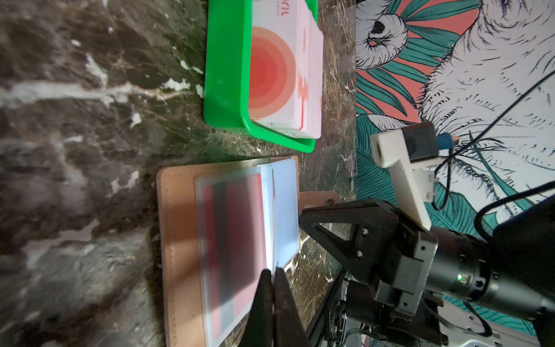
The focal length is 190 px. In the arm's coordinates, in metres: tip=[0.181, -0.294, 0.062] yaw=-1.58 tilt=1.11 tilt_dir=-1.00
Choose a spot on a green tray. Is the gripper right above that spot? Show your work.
Green tray: pixel (230, 13)
Spot straight below the gripper: (220, 263)
Error right in the picture ≈ -0.010 m (as if seen from straight overhead; perspective puts the point's pixel right of the landing spot)
Error up in the picture ≈ 0.125 m
Picture right, in the arm's axes = (cos(yaw), sin(yaw)) = (cos(-1.58), sin(-1.58)) = (-0.009, -1.000)
Picture up, in the arm's axes = (-sin(yaw), cos(yaw)) = (1.000, -0.009)
Move = error right × picture right + error up × picture up = -0.010 × (-0.009, -1.000) + 0.125 × (1.000, -0.009) = (0.125, 0.009) m
Goal = tip + move = (0.181, -0.294) + (0.125, 0.009) = (0.306, -0.285) m
Length of the move = √(0.125² + 0.009²) = 0.125 m
Lined up (within 0.02 m)? 0.125 ≥ 0.02, so no
